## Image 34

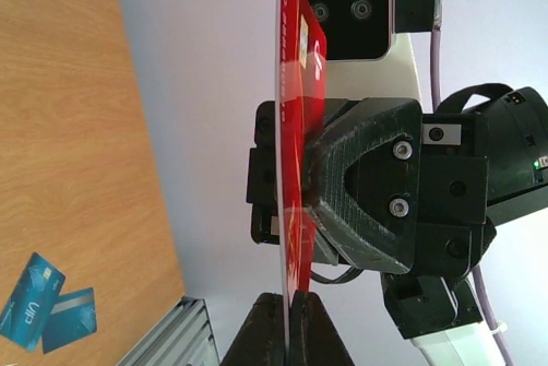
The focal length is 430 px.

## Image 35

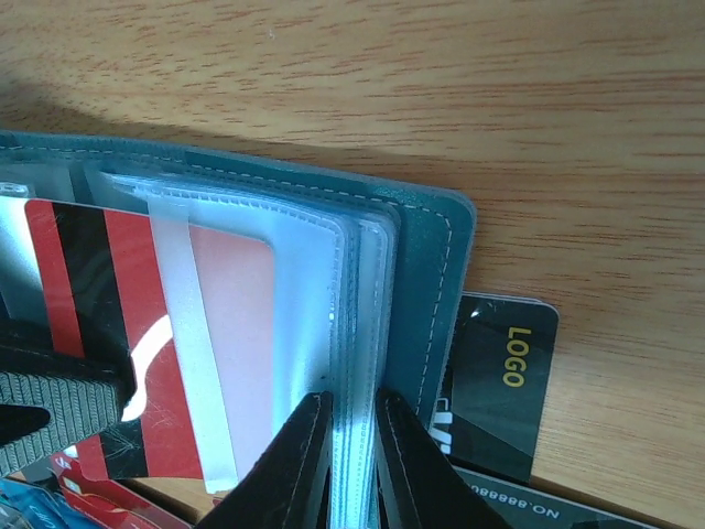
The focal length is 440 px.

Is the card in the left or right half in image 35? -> right
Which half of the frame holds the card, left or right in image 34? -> left
